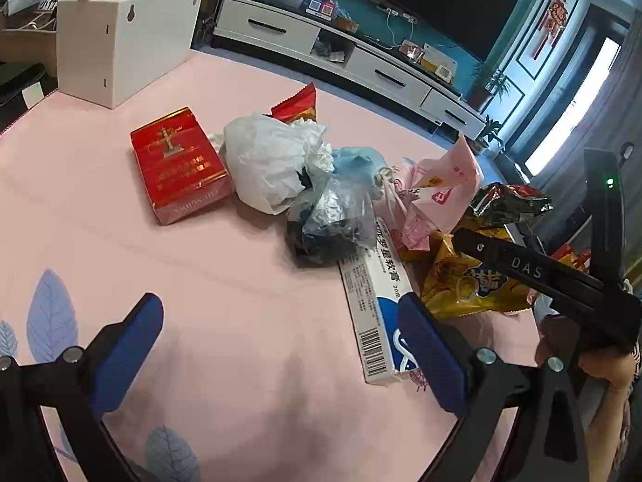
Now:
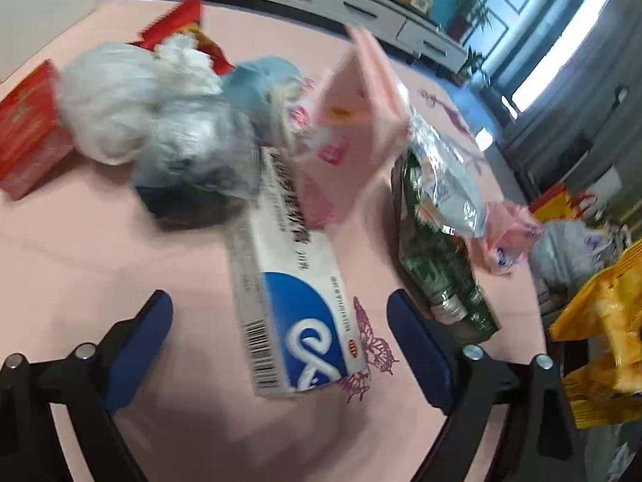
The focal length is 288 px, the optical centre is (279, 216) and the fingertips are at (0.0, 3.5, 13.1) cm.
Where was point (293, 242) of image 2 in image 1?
[390, 279]
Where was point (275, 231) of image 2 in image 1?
[380, 272]
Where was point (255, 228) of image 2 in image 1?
[369, 269]
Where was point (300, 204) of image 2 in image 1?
[391, 255]
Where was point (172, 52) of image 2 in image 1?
[312, 136]
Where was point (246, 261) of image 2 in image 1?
[362, 290]
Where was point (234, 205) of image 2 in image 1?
[356, 253]
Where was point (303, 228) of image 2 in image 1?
[394, 271]
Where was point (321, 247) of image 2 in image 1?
[405, 284]
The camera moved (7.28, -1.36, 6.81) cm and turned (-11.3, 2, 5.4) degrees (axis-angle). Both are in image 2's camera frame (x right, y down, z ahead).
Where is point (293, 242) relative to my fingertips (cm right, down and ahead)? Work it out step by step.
Match in image 1: (390, 279)
Lens distortion: too large to triangulate
Depth by eye ≈ 14.2 cm
Right of the camera = (x − centre x) × depth / focal length = (293 − 279) × 14.2 / 288 = 0.7 cm
Down from the camera = (y − centre y) × depth / focal length = (242 − 216) × 14.2 / 288 = 1.3 cm
From the fingertips = (right, down, depth) − fingertips = (0.7, 1.3, 14.2) − (0.0, 3.5, 13.1) = (0.7, -2.2, 1.1) cm
Between the fingers? no
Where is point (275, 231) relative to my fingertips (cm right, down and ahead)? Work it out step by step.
Match in image 1: (380, 272)
Lens distortion: too large to triangulate
Depth by eye ≈ 14.2 cm
Right of the camera = (x − centre x) × depth / focal length = (275 − 279) × 14.2 / 288 = -0.2 cm
Down from the camera = (y − centre y) × depth / focal length = (231 − 216) × 14.2 / 288 = 0.7 cm
From the fingertips = (right, down, depth) − fingertips = (-0.2, 0.7, 14.2) − (0.0, 3.5, 13.1) = (-0.2, -2.8, 1.1) cm
Between the fingers? no
